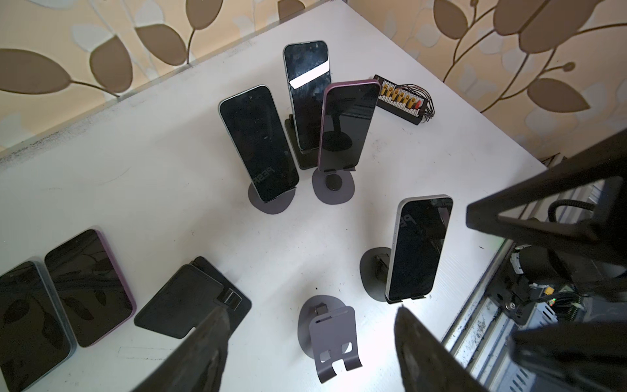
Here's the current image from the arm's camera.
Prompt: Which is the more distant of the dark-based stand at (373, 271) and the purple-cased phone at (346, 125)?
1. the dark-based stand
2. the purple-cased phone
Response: 1

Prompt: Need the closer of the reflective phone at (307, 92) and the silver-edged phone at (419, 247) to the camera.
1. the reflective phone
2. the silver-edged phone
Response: 2

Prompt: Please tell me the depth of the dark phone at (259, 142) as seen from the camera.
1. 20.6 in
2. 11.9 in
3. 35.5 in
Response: 2

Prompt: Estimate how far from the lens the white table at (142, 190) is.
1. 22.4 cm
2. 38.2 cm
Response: 2

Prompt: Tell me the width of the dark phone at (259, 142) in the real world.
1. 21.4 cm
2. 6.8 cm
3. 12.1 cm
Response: 2

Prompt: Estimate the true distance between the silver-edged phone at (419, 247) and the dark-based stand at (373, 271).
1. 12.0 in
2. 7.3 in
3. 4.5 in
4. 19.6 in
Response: 3

